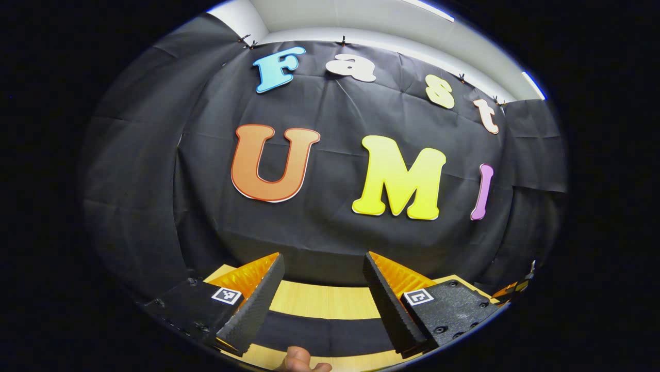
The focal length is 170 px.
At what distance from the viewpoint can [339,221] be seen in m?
0.519

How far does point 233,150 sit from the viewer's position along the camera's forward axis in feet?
1.732

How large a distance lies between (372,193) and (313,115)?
1.249ft

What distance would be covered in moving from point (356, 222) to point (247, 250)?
41.3 cm

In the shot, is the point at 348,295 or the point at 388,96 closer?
the point at 348,295

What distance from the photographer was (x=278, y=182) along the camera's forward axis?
520 millimetres

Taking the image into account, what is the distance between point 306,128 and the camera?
54.2 centimetres

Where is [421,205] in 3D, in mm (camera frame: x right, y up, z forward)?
(330, -65, 525)

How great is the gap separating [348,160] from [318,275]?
0.472 metres

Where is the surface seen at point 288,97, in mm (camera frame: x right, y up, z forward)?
(-163, 418, 553)

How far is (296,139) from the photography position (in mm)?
535

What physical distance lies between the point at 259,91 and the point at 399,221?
82.0 centimetres

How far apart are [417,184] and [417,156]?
118mm

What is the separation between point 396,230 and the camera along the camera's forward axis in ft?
1.710

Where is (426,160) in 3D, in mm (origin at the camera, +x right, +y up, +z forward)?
(366, 123, 533)

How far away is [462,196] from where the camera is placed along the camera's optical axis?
0.522 m

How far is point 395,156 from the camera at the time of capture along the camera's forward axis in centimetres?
53.1

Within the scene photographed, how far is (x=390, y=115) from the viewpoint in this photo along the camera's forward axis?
0.551m

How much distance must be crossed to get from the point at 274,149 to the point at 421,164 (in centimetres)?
53.0
